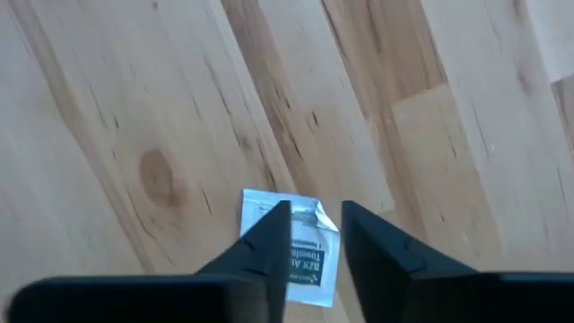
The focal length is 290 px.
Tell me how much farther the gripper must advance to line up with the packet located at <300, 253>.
2.6 centimetres
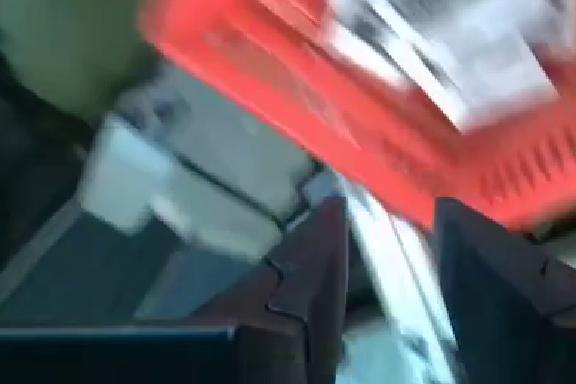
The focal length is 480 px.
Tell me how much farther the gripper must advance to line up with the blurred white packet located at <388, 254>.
9.7 centimetres
